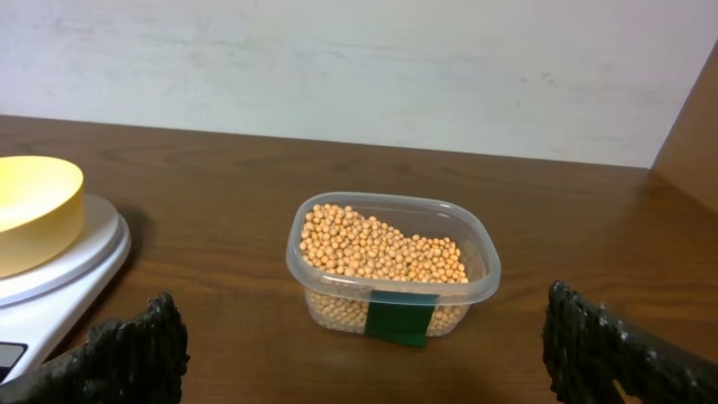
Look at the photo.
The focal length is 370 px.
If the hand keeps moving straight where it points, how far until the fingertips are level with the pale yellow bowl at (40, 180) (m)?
approximately 0.214 metres
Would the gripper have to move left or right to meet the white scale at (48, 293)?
left
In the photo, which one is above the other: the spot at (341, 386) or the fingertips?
the fingertips
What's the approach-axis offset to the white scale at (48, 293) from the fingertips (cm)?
approximately 14.2 centimetres
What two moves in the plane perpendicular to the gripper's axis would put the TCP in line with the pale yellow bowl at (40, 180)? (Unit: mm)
left 271 millimetres; down 41 millimetres
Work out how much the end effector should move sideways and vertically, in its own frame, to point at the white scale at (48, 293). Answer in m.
left 0.229 metres; down 0.104 metres
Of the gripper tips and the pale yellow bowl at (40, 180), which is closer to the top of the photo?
the pale yellow bowl at (40, 180)
